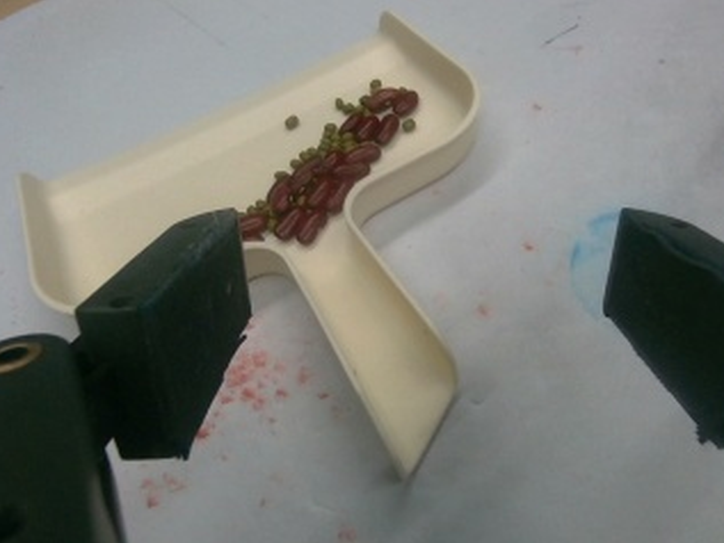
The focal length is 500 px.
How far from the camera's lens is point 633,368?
0.137 meters

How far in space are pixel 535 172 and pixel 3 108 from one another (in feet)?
0.901

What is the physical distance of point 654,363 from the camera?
0.089 m

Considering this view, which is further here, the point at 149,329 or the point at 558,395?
the point at 558,395

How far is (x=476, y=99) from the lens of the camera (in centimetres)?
18.6

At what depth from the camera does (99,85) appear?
0.272 meters

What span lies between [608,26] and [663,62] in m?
0.035

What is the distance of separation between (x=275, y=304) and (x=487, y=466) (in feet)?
0.285

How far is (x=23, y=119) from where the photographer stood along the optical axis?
0.266 metres

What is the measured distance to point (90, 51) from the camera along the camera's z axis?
0.965 ft

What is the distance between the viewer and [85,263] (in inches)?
7.93

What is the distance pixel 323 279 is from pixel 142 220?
3.40 inches

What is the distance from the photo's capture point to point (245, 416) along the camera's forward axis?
6.04 inches

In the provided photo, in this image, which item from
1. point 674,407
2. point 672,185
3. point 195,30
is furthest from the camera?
point 195,30

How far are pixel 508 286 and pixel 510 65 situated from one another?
0.388ft

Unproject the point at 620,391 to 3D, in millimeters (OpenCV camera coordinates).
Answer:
(73, 34, 134)

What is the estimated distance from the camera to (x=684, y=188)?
6.54 inches

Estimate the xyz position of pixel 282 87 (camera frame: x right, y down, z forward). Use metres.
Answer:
(-0.038, -0.088, 0.240)

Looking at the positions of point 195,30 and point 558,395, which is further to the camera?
point 195,30

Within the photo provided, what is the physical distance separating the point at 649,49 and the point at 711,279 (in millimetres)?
184

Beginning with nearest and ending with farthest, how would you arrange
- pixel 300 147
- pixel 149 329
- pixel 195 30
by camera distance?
pixel 149 329
pixel 300 147
pixel 195 30

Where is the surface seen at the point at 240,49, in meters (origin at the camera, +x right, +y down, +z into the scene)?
(-0.064, -0.118, 0.268)
